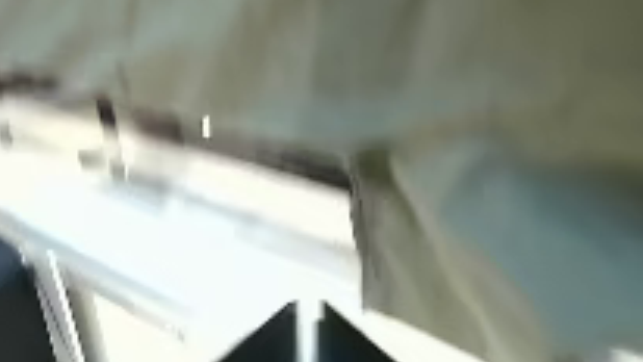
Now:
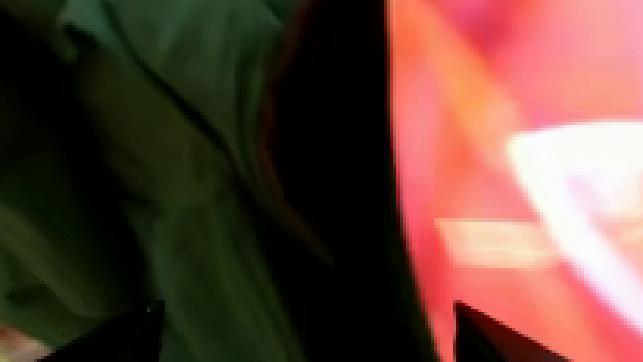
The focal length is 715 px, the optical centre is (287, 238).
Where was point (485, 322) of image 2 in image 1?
on the gripper
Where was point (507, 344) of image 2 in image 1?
on the gripper
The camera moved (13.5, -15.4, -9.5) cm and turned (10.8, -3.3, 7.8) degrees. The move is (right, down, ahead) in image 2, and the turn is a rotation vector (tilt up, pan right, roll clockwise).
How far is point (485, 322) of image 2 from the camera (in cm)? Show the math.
Match in image 1: it moves with the camera, so can't triangulate
Depth ~ 15.2 cm
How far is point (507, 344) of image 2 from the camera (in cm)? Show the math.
Match in image 1: it moves with the camera, so can't triangulate
Depth ~ 14.0 cm
